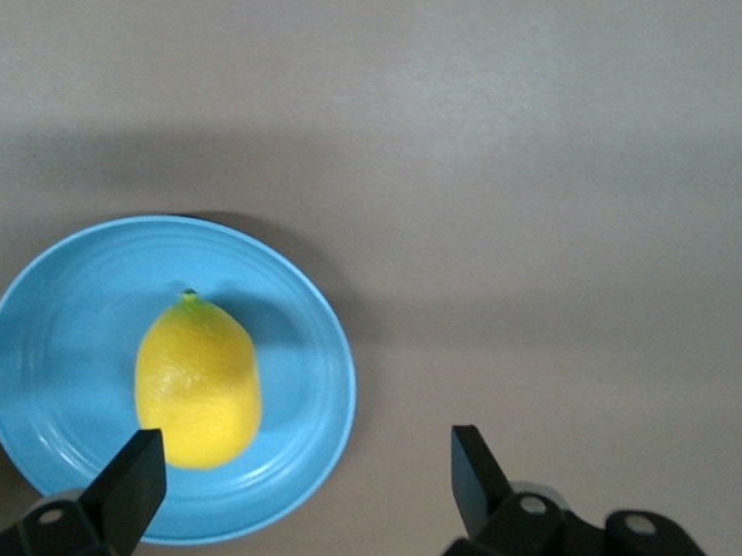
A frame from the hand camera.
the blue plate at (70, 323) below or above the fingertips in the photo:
Above
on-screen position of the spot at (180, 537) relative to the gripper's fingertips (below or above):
Below
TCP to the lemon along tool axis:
5.9 cm
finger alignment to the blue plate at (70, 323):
13.2 cm to the left and 1.3 cm up
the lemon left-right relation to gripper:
Left
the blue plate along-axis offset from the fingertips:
9.7 cm
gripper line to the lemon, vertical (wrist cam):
0.5 cm up
